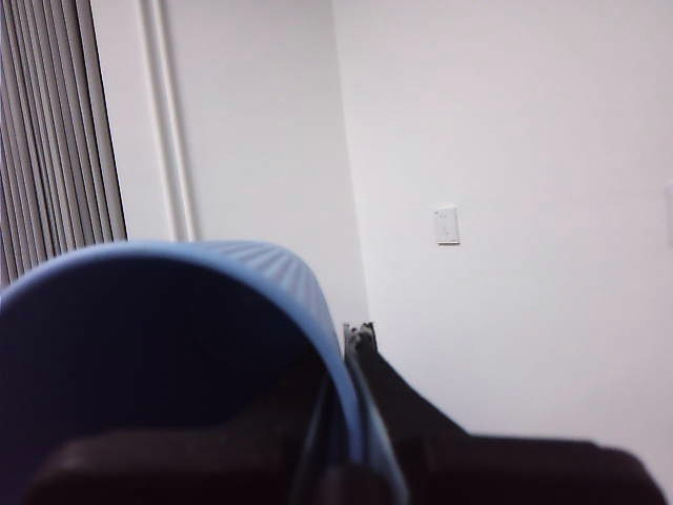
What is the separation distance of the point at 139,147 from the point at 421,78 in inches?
30.29

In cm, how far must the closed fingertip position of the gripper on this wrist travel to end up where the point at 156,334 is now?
7.4

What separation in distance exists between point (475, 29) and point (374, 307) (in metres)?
0.842

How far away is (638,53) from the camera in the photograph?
2.449 feet

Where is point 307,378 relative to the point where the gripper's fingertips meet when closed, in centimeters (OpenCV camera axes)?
(-0.8, 0.1, -3.4)

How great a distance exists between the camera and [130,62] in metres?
1.268

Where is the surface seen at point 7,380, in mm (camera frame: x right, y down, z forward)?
(-81, 31, 114)

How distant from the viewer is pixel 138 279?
15.2 cm

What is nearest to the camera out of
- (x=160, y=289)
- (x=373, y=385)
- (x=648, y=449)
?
(x=373, y=385)

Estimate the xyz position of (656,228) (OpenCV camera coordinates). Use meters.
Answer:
(0.493, -0.035, 0.753)

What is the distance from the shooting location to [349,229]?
4.923 ft

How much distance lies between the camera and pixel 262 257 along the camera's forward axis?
0.142 m

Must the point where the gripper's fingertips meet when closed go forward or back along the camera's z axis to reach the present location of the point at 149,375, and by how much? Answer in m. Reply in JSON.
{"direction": "forward", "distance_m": 0.029}

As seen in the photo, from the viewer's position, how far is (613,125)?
79.7 cm

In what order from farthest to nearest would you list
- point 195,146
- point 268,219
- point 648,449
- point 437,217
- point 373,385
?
point 268,219 > point 195,146 > point 437,217 > point 648,449 > point 373,385

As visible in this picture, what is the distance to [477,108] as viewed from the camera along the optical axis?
103.3 cm

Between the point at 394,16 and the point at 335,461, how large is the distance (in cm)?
130.3

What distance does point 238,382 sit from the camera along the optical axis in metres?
0.199

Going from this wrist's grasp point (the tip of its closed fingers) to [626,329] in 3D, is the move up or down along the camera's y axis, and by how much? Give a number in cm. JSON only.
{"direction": "down", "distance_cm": 10.9}

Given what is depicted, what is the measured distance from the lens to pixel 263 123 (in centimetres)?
137.0

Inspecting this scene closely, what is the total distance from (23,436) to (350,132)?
1.466 metres

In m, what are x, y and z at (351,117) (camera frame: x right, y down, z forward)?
(0.022, -0.421, 1.493)

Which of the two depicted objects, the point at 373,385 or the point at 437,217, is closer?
the point at 373,385

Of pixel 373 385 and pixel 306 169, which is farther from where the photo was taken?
pixel 306 169

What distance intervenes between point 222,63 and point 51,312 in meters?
1.336

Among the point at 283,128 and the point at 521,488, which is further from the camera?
the point at 283,128

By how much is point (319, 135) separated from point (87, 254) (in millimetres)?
1379
